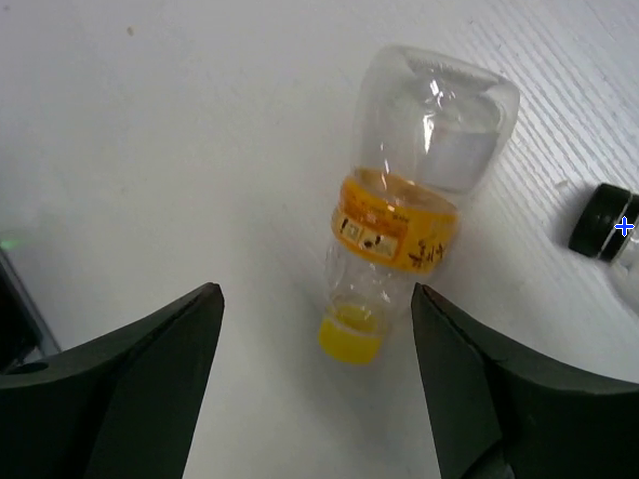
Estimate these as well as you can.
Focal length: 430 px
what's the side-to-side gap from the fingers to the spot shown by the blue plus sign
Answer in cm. right: 12.4 cm
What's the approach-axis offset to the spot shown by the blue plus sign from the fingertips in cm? 3.3 cm
